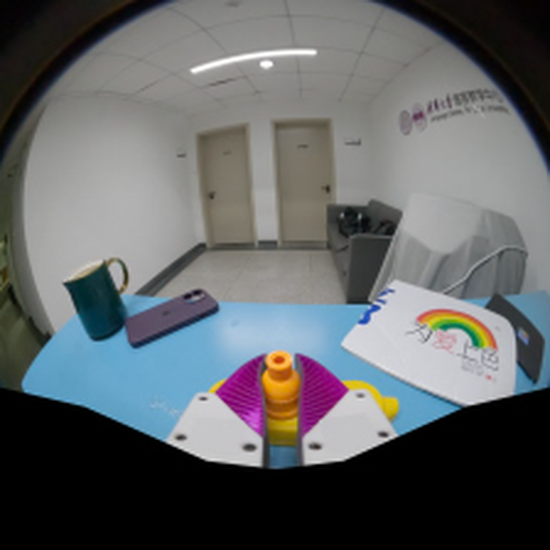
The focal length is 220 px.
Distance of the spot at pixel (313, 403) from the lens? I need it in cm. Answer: ~9.0cm
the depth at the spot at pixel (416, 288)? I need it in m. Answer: ~0.351m
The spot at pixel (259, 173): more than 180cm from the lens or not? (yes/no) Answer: Yes
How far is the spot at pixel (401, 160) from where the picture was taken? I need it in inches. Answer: ~71.4in
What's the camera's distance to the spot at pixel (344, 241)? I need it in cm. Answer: ~226.5cm
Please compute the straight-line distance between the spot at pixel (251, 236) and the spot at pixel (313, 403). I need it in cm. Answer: ~357.0cm
